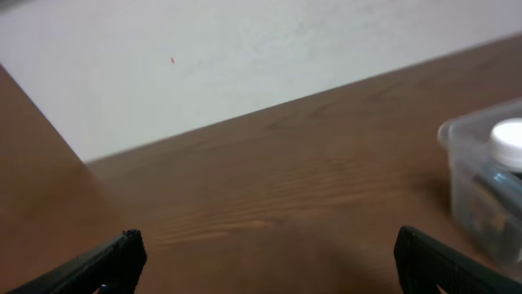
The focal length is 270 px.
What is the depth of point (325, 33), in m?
0.549
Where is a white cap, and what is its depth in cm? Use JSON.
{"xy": [506, 131], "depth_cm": 17.2}
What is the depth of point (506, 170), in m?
0.171
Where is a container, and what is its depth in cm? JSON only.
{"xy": [486, 186], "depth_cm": 18.5}
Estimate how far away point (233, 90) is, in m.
0.615
